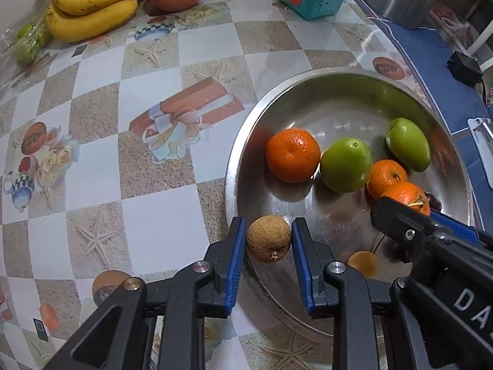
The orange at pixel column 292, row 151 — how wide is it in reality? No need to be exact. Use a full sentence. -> From the image, the width of the orange at pixel column 292, row 151 is estimated at 38 mm.
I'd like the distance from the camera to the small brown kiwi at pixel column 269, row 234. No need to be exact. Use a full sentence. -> From where the picture was taken, the small brown kiwi at pixel column 269, row 234 is about 110 mm away.
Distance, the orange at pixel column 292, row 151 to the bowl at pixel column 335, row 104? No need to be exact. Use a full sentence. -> The distance of the orange at pixel column 292, row 151 from the bowl at pixel column 335, row 104 is about 81 mm.
